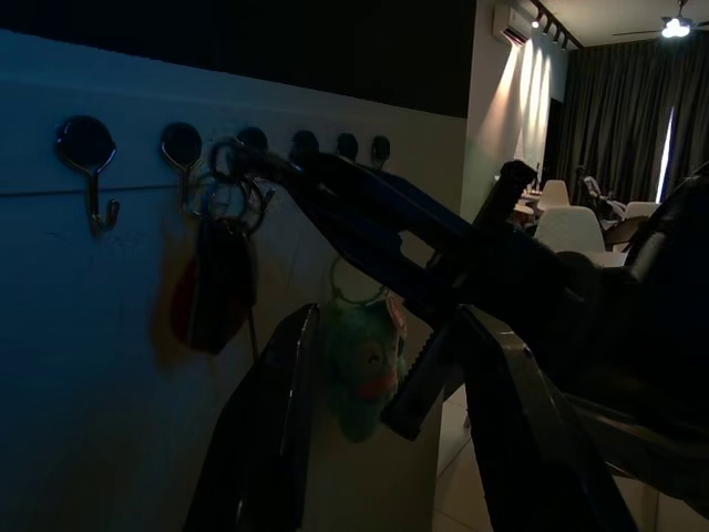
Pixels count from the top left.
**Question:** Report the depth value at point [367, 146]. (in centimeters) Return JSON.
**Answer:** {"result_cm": 33.6}

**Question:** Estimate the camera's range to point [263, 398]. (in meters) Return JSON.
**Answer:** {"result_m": 0.077}

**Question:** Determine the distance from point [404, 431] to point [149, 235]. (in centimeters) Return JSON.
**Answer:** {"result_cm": 14.3}

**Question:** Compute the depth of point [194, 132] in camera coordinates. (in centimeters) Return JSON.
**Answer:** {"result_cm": 21.3}

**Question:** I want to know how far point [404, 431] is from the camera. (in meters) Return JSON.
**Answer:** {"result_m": 0.149}

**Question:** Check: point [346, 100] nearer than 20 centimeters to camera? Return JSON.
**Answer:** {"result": false}

